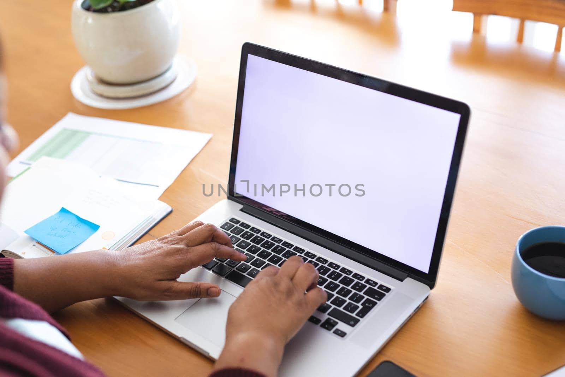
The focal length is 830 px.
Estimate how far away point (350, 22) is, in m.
1.598
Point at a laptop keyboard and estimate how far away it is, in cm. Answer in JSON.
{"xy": [331, 278], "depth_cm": 101.9}
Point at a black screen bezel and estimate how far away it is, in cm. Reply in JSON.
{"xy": [381, 88], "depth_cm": 98.8}
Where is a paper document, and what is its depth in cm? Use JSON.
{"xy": [117, 149], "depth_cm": 134.0}
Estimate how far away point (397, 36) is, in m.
1.515
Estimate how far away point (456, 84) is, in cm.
135.4
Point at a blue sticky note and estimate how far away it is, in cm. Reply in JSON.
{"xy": [62, 231], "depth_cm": 113.9}
